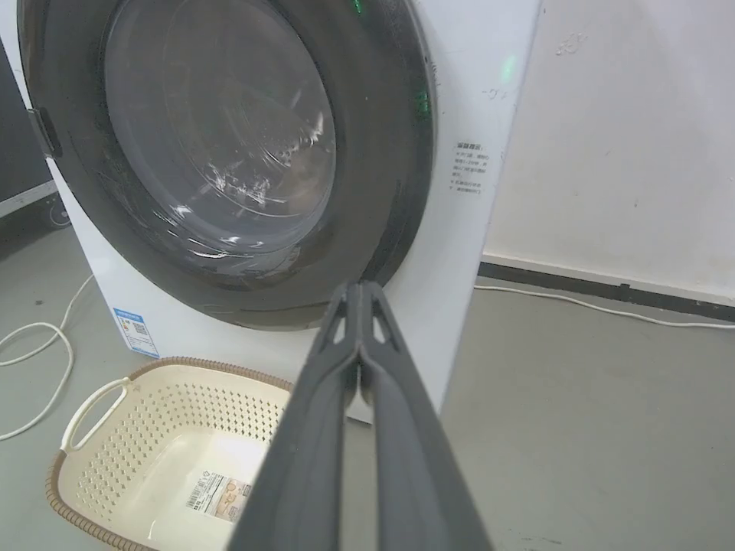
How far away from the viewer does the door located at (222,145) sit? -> 464 millimeters, roughly.
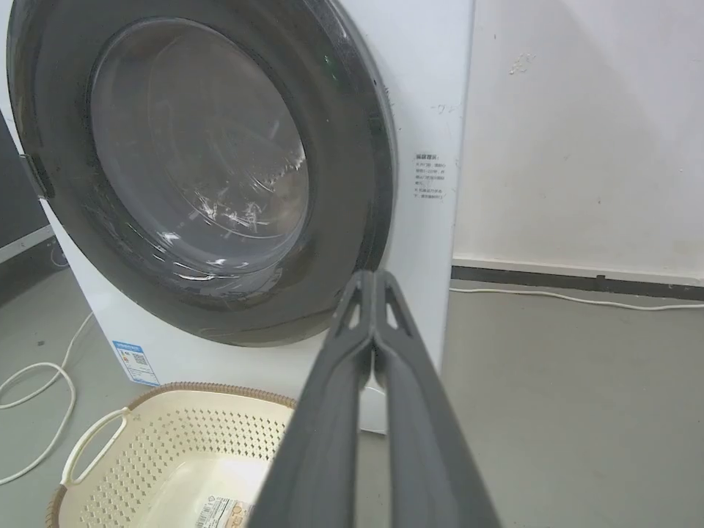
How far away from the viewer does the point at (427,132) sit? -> 340 millimeters, roughly.
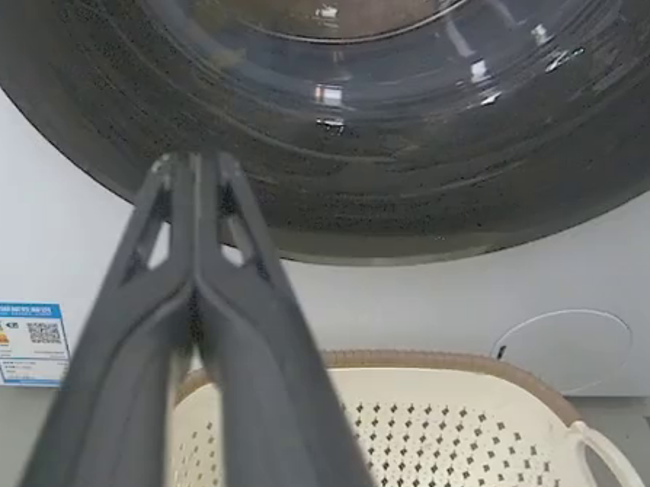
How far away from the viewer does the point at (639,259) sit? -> 582 millimeters, roughly.
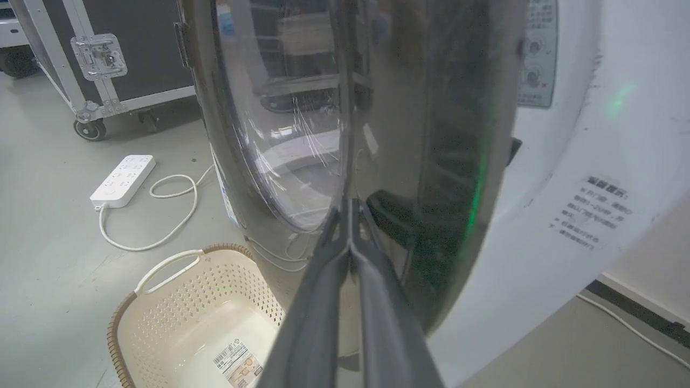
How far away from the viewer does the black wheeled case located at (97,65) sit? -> 792 millimeters, roughly.
